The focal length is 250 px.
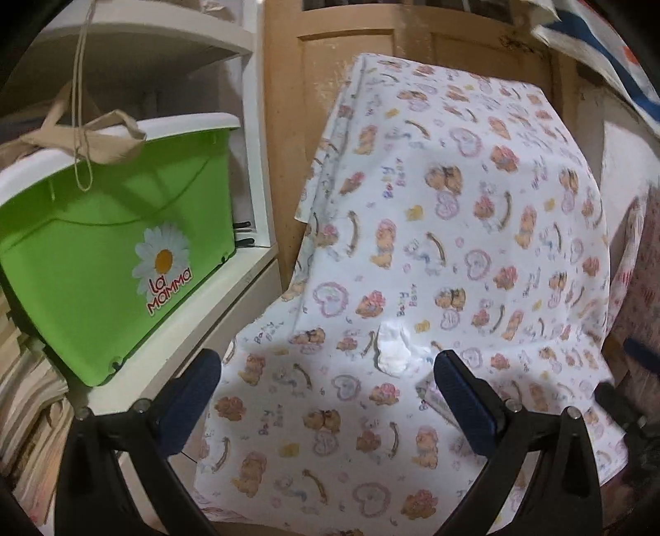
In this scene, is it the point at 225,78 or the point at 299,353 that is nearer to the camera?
the point at 299,353

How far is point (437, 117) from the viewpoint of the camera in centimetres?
21.1

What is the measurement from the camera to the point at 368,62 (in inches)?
11.50

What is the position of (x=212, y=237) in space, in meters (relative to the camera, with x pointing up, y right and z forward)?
(0.071, -0.202, 0.405)

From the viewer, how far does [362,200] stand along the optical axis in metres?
0.227

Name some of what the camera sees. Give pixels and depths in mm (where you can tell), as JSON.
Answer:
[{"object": "wooden door", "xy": [344, 45]}, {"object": "white shelf", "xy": [173, 359], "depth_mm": 275}, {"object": "crumpled white tissue", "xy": [393, 351], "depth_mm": 274}]

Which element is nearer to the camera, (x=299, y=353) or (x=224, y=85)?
(x=299, y=353)

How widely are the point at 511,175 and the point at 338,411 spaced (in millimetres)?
303

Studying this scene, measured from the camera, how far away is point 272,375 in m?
0.278

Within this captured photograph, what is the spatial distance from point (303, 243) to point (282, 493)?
38.2 cm

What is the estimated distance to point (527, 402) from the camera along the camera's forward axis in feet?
0.682

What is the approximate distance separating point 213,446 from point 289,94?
68.3 cm

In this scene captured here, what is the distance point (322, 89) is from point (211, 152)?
336mm

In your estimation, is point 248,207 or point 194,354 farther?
point 248,207

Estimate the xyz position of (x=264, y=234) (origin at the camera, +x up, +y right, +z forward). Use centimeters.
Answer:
(9.1, -13.3, 50.8)

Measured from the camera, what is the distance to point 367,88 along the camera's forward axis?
27.7cm

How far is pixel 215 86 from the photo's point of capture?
1.251 feet

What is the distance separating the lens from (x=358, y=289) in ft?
0.803
